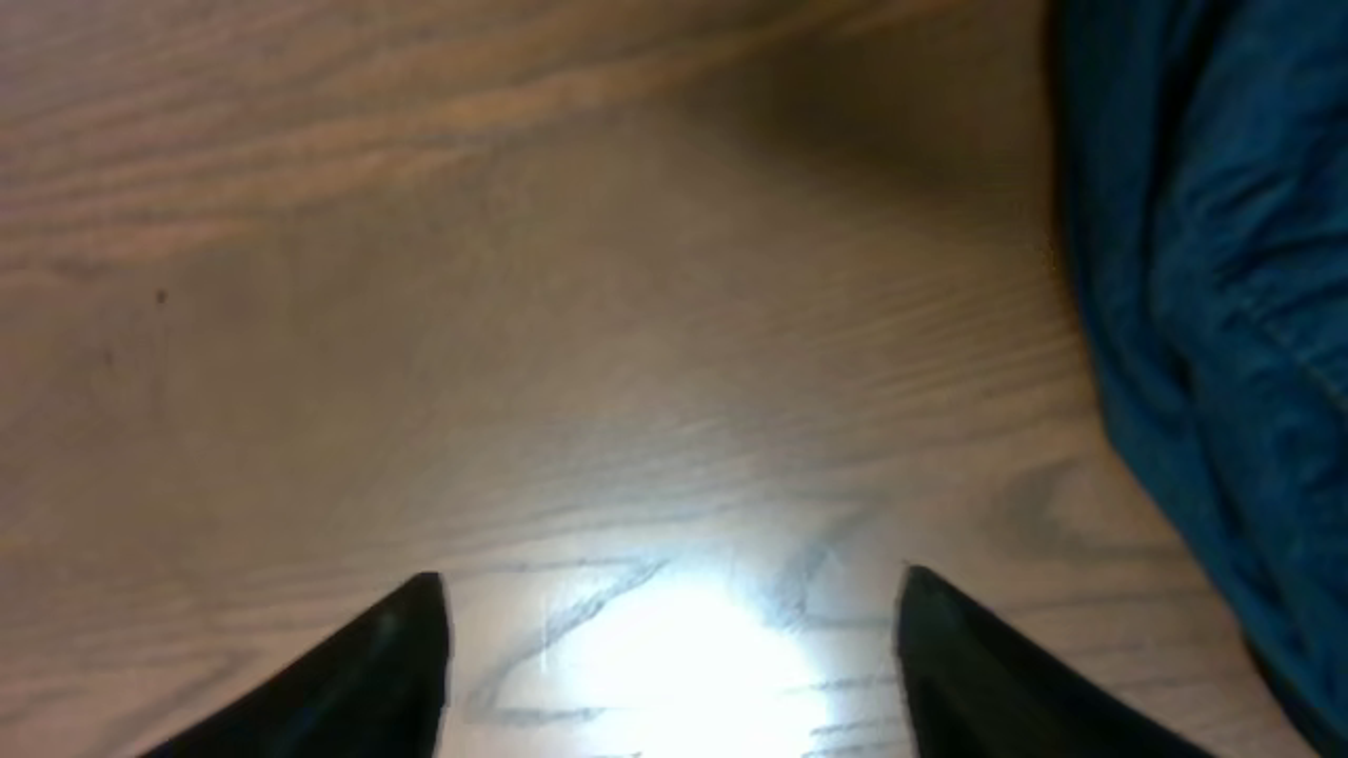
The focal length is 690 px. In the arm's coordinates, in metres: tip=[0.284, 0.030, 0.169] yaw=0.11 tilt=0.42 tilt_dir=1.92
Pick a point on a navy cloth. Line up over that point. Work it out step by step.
Navy cloth: pixel (1201, 83)
Going straight down, the gripper lands at: (718, 455)
Gap right in the picture ≈ 0.158 m
Gap up in the picture ≈ 0.128 m
Picture right, in the arm's axes = (cos(yaw), sin(yaw)) = (cos(0.11), sin(0.11)) = (0.994, 0.110)
Picture up, in the arm's axes = (-sin(yaw), cos(yaw)) = (-0.110, 0.994)
Move = gap right × picture right + gap up × picture up = 0.158 × (0.994, 0.110) + 0.128 × (-0.110, 0.994) = (0.143, 0.145) m
Goal = tip + move = (0.284, 0.030) + (0.143, 0.145) = (0.427, 0.175) m
Length of the move = √(0.143² + 0.145²) = 0.204 m
Lined up to begin with (within 0.02 m)? 0.204 ≥ 0.02, so no
